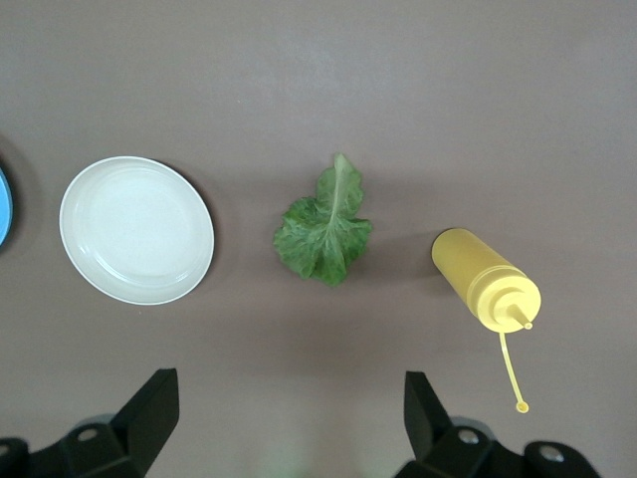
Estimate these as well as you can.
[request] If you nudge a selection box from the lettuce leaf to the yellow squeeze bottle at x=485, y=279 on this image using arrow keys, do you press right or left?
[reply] right
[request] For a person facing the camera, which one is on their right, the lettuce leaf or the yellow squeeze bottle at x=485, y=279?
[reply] the lettuce leaf
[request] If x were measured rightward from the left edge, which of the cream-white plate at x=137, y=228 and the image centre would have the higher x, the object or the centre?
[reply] the centre
